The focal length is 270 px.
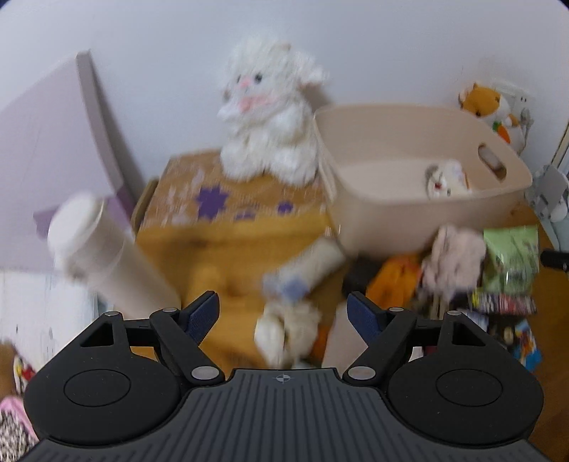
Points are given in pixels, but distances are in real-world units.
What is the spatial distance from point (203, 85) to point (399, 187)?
0.378 metres

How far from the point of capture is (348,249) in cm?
31.3

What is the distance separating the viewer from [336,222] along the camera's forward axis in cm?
32.5

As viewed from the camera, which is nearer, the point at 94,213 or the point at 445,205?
the point at 94,213

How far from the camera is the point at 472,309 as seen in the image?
0.197 meters

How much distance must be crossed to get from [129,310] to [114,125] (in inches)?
16.49

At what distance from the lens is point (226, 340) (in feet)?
0.896

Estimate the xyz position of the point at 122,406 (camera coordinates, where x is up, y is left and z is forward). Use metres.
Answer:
(-0.039, 0.036, 0.042)

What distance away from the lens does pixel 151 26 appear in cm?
29.8

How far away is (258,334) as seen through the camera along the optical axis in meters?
0.236

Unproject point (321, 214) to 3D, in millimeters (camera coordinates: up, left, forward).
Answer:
(26, -54, 377)

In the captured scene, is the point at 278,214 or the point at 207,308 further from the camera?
the point at 278,214

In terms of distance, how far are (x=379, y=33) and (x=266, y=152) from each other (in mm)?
286

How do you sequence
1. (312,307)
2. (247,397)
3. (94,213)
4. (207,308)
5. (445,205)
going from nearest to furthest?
(247,397), (207,308), (94,213), (445,205), (312,307)

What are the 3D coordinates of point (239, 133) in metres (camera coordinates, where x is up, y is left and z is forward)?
(0.148, 0.066, 0.373)

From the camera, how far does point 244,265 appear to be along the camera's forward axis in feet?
1.095

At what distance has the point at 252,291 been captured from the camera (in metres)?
0.310

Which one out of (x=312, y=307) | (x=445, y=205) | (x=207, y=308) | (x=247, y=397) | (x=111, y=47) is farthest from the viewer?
(x=111, y=47)

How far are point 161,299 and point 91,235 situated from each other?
12.4cm

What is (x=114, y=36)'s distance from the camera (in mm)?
294

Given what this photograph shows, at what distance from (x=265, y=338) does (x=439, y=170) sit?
1.143 feet

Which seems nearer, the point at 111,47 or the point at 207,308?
the point at 207,308

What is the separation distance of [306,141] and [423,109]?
20.3 centimetres
